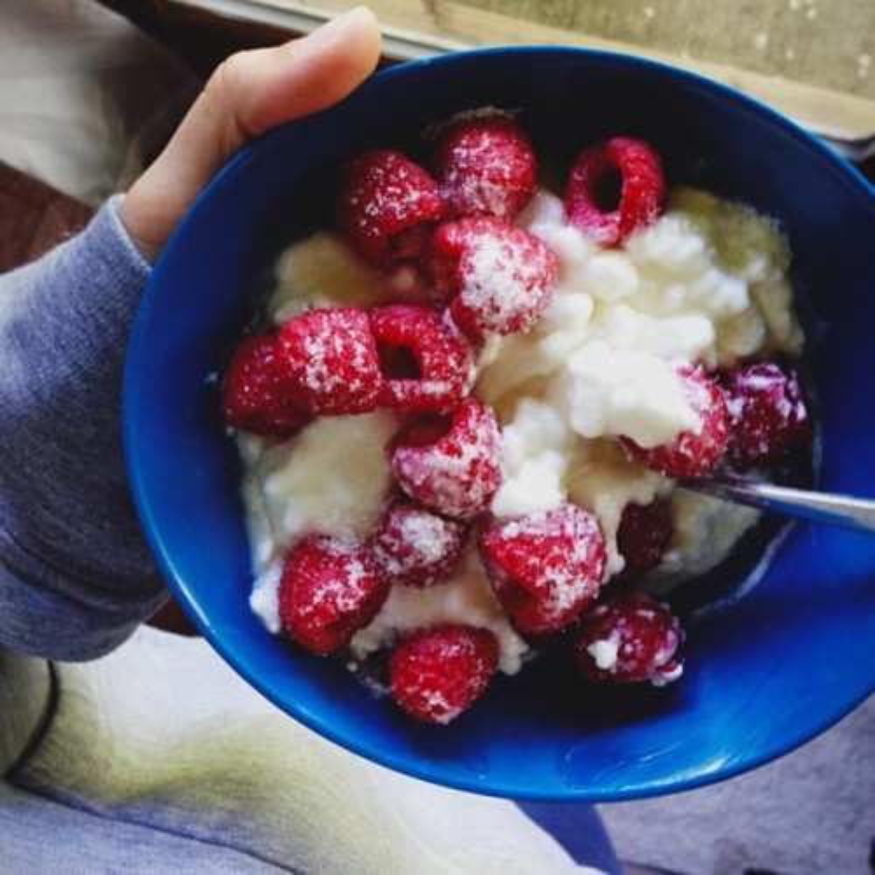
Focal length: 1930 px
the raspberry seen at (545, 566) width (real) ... 22 mm
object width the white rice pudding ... 104 mm
